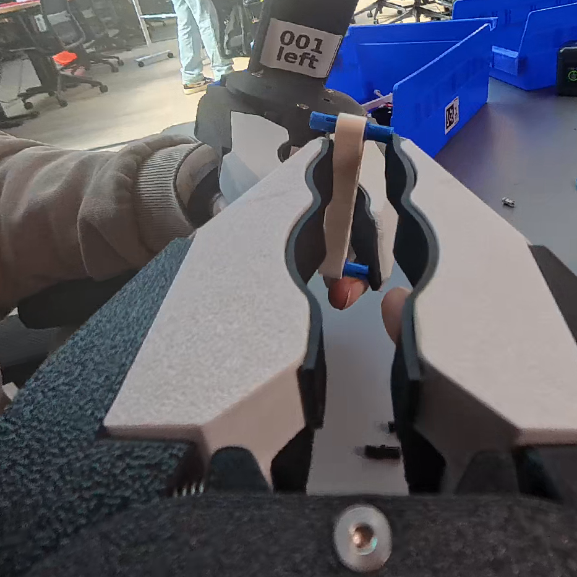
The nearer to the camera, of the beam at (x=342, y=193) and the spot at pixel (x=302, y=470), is the beam at (x=342, y=193).
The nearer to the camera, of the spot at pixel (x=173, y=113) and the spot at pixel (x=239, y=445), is the spot at pixel (x=239, y=445).
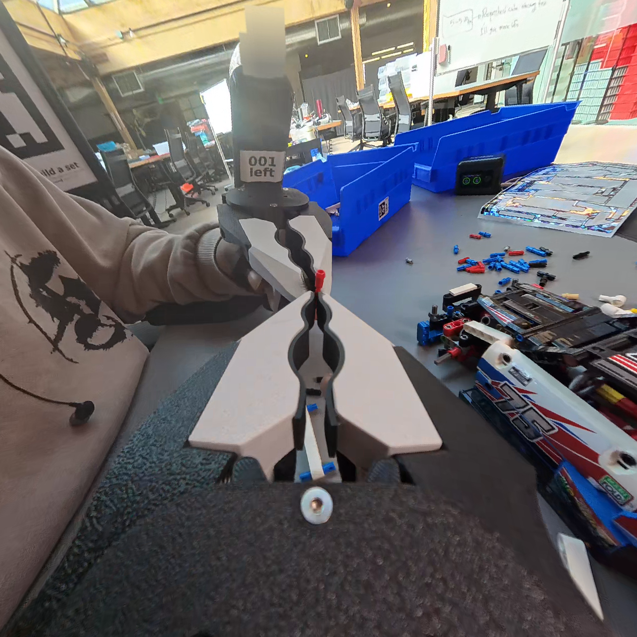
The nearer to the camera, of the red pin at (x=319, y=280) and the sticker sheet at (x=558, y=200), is the red pin.
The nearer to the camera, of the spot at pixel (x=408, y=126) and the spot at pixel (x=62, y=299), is the spot at pixel (x=62, y=299).
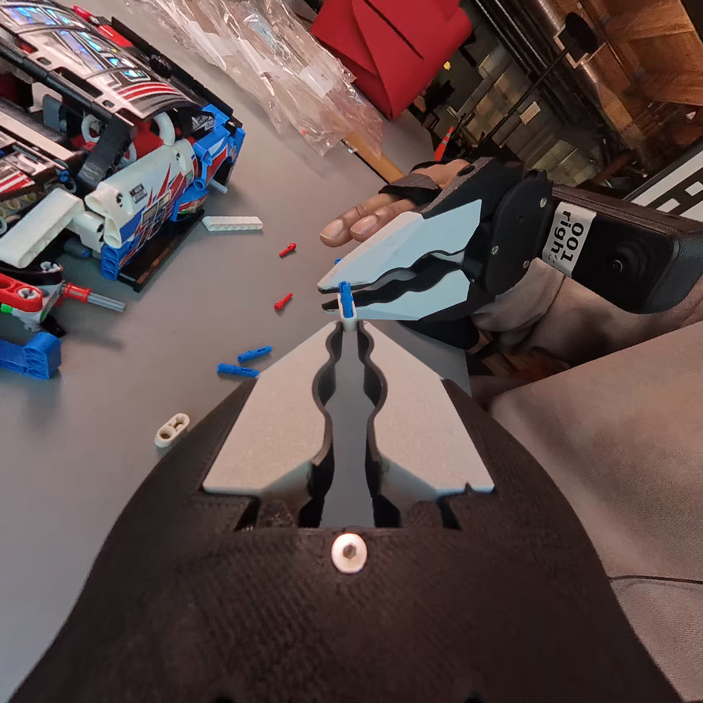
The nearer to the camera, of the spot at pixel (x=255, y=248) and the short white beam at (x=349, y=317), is the short white beam at (x=349, y=317).
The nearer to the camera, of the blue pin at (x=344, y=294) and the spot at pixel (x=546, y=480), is the spot at pixel (x=546, y=480).
